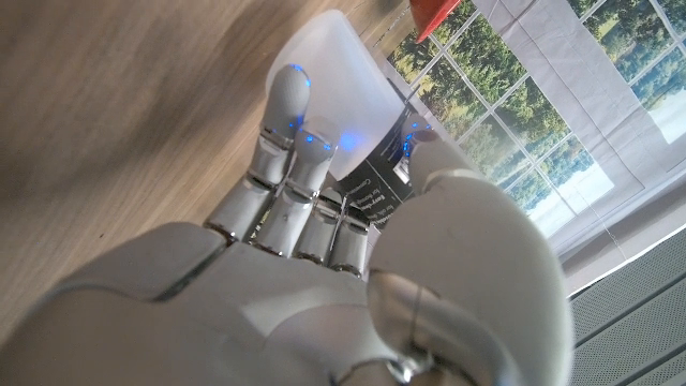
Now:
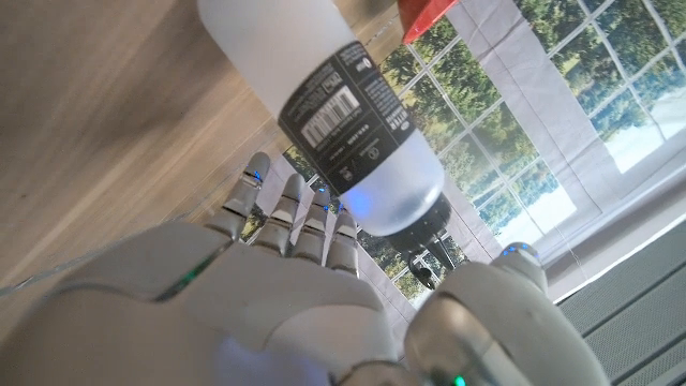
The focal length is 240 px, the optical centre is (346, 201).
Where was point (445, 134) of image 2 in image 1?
[465, 117]
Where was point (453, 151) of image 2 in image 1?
[475, 135]
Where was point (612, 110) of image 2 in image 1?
[658, 74]
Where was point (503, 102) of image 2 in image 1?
[529, 77]
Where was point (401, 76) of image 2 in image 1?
[416, 61]
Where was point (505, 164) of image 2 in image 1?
[532, 144]
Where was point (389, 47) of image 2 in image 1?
[403, 33]
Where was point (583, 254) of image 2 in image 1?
[622, 233]
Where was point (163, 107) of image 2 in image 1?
[200, 145]
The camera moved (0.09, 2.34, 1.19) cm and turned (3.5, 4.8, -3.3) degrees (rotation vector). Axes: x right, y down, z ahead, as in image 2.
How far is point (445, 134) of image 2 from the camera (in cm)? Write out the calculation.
Same point in image 1: (465, 117)
Lens distortion: small
Corrected for the turn = (465, 117) rotated by (-3.5, -4.8, 3.3) degrees = (443, 142)
Shift in y = 142 - 134 = 8 px, too small to triangulate
Depth ≈ 69.1 cm
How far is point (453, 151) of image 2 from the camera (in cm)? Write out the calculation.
Same point in image 1: (475, 135)
Lens distortion: small
Corrected for the turn = (475, 135) rotated by (-3.5, -4.8, 3.3) degrees = (452, 159)
Shift in y = 159 - 151 = 8 px, too small to triangulate
Depth ≈ 69.9 cm
